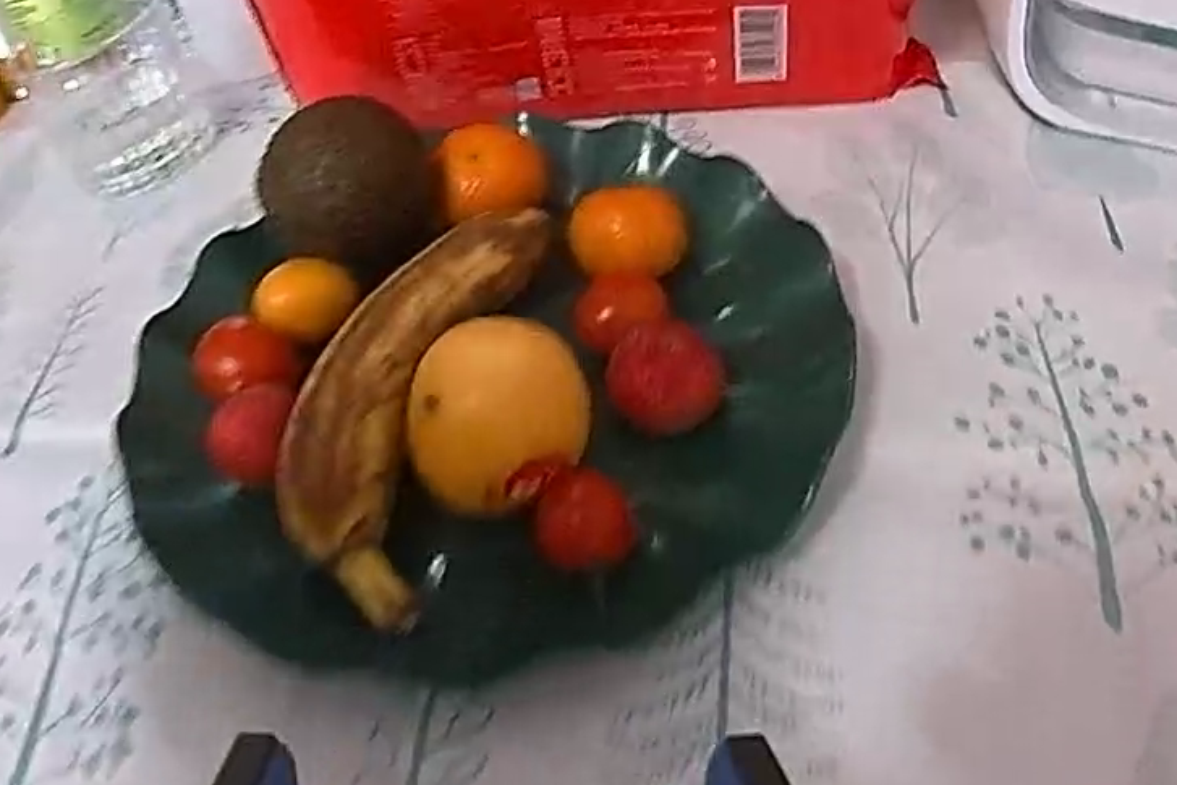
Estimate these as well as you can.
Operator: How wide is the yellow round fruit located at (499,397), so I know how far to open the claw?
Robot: 5.4 cm
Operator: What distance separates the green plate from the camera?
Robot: 27.4 cm
